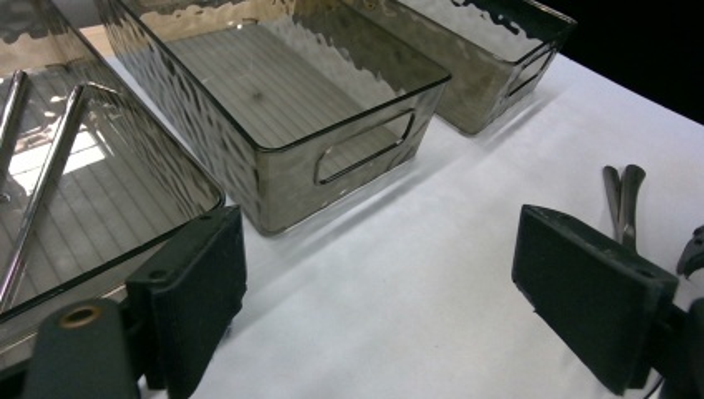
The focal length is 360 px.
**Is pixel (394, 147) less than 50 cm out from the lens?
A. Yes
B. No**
A. Yes

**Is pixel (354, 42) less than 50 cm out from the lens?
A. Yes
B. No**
A. Yes

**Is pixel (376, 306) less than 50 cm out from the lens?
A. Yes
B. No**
A. Yes

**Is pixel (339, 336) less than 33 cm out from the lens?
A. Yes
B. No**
A. Yes

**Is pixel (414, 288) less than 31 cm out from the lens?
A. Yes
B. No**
A. Yes

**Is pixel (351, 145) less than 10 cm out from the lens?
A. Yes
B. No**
B. No

